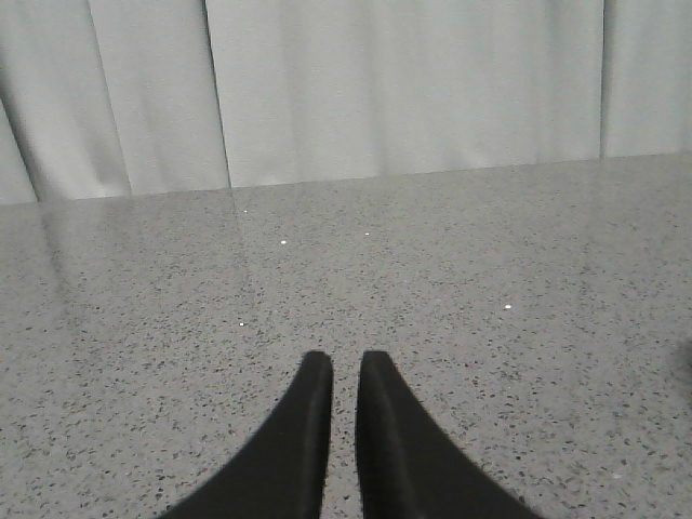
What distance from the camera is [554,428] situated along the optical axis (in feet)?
0.75

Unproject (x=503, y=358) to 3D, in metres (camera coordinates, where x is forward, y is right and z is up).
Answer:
(0.279, 0.082, -0.063)

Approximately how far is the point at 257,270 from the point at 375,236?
0.11 metres

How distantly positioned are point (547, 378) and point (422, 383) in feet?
0.20

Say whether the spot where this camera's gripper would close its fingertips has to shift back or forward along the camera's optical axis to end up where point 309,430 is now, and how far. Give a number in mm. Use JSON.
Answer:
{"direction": "back", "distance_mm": 36}

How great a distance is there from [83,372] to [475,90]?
1.609ft

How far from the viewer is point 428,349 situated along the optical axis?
0.29 meters

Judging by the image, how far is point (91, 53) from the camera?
58.7 cm

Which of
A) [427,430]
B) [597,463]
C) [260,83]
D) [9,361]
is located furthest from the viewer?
[260,83]

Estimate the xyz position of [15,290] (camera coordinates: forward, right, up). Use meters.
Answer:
(0.418, -0.257, -0.041)

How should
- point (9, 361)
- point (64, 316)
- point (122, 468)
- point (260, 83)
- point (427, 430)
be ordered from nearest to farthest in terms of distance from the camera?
point (427, 430) → point (122, 468) → point (9, 361) → point (64, 316) → point (260, 83)

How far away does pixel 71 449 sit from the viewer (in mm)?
246

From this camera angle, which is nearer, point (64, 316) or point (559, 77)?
point (64, 316)

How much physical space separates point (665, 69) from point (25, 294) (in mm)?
664

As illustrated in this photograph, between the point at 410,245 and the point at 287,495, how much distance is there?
0.37 metres

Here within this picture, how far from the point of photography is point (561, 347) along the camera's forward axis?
0.28m

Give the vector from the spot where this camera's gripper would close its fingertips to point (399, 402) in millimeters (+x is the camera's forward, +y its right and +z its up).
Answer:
(-26, 9, 5)

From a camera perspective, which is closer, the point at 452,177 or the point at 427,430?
the point at 427,430

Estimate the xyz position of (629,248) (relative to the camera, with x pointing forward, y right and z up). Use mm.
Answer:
(390, 205, -7)

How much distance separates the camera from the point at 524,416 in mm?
238

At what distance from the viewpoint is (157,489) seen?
0.718 ft

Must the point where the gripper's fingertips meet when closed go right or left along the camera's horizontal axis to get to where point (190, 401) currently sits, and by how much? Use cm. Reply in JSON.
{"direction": "left", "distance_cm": 7.8}

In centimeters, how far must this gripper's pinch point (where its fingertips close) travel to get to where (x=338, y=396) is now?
15.3

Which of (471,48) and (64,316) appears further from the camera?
(471,48)

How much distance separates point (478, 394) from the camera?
25.4 centimetres

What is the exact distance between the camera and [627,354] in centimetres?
27.3

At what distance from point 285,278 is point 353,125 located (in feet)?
0.93
